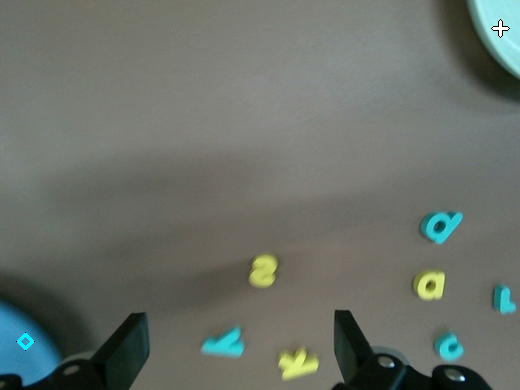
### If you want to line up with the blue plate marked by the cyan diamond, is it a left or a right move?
Left

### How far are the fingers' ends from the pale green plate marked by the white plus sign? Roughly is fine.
0.27m

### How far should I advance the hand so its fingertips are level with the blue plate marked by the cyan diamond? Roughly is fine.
0.08m

